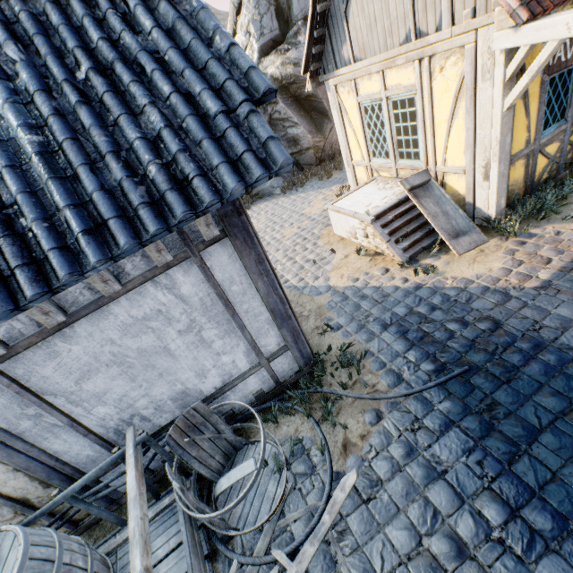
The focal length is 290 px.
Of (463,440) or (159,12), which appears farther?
(463,440)

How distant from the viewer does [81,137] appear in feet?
6.05

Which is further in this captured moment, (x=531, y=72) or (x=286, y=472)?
(x=531, y=72)

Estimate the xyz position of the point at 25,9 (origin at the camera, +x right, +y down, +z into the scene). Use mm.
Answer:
(-1760, -1868, 1932)

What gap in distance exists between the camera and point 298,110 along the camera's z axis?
10.9m

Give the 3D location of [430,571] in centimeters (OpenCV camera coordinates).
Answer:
(116, 230, 231)

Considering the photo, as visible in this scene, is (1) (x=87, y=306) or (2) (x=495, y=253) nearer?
(1) (x=87, y=306)

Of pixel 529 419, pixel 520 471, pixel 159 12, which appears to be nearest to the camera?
pixel 159 12

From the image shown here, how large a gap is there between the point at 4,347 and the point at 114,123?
2.08 metres

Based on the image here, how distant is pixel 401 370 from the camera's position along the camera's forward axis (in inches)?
147

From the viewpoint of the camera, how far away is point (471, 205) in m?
5.35

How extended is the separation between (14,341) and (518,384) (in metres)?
4.96

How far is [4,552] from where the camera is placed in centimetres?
242

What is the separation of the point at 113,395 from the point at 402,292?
4.32m

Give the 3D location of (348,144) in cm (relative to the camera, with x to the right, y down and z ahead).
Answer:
(163, -371, 748)

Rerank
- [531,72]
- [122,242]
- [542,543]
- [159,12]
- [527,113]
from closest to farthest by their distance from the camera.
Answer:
[122,242]
[159,12]
[542,543]
[531,72]
[527,113]

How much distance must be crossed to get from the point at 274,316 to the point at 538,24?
4432mm

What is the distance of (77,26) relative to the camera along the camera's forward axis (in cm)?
200

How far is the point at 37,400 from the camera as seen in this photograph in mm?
2717

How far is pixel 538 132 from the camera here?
189 inches

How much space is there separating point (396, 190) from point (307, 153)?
6.44 m

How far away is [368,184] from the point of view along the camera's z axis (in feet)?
22.8

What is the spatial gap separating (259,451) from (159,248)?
2712mm
